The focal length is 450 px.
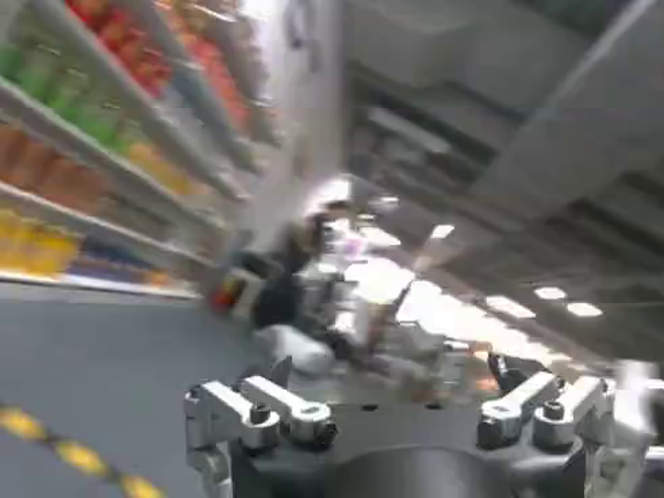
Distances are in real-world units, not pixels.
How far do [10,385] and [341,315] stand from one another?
3.457 metres

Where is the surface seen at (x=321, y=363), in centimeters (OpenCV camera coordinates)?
(-9.7, 113.4, 446.1)

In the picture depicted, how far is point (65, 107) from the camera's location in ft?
6.386

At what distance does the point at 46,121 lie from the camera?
1814 mm

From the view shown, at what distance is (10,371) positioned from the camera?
1.489m

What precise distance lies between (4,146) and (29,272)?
0.700 m

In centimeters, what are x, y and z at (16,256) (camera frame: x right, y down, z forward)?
(-140.5, 3.5, 212.9)

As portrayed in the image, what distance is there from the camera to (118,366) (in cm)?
201.3

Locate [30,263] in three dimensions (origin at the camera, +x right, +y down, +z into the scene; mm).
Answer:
(-1414, 68, 2233)

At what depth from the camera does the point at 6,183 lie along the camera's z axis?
1.887 metres

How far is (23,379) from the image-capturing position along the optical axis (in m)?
1.484

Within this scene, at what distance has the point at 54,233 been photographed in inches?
90.56

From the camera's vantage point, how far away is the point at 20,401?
134.5 cm

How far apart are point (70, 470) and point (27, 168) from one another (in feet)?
4.395

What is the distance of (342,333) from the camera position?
15.559ft
